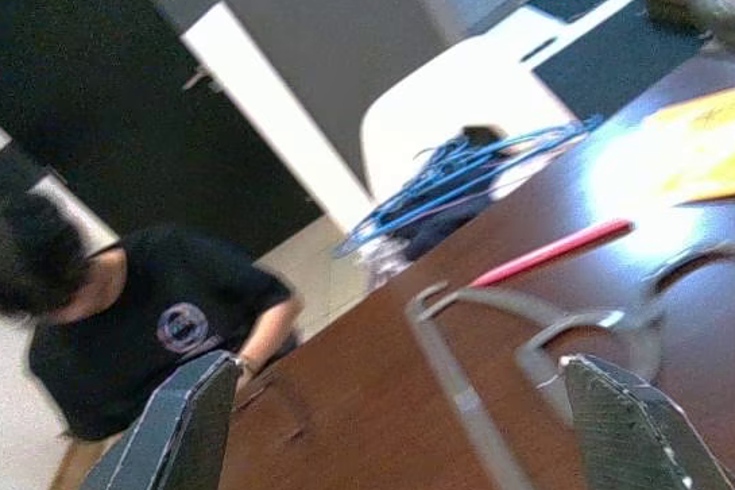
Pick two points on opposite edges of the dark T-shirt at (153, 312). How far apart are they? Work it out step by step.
Real size ≈ 40.4 cm
Edge pixels: (48, 386), (240, 252)
Size in the image = sqrt((240 - 48)^2 + (386 - 252)^2) = 234 px
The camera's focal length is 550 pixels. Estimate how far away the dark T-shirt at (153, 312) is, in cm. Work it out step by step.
Distance from the camera = focal length * real size / size in the image = 550 * 40.4 / 234 = 95.0 cm
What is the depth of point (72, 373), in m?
0.95
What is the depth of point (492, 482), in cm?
31.8
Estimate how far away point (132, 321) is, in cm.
93.9
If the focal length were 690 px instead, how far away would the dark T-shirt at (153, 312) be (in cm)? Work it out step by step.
Distance from the camera = focal length * real size / size in the image = 690 * 40.4 / 234 = 119.1 cm
